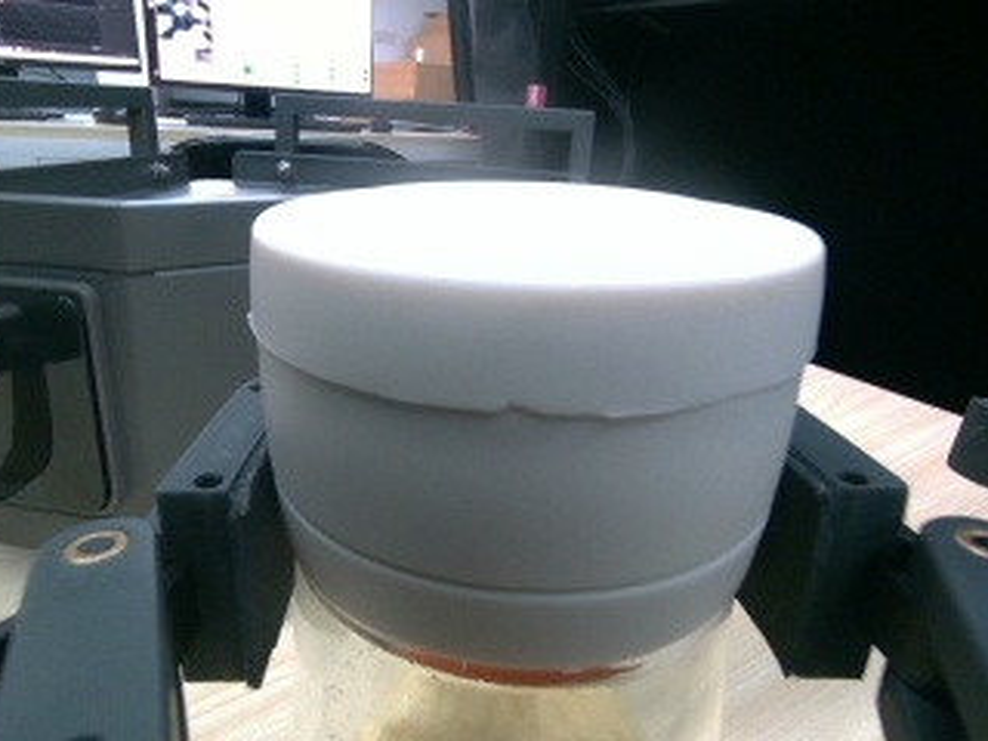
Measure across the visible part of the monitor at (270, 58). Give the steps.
True span ≈ 58.9 cm
Opposite edges: (149, 58), (368, 58)
Span in the image = 368 − 149 = 219 px
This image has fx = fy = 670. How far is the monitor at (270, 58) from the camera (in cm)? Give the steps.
Distance = focal length × true span ÷ span in the image = 670 × 58.9 ÷ 219 = 180.2 cm
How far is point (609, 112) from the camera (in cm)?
156.2
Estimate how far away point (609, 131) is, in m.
1.57
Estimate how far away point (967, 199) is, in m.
1.09
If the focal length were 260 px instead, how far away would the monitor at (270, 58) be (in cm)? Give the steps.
Distance = focal length × true span ÷ span in the image = 260 × 58.9 ÷ 219 = 69.9 cm
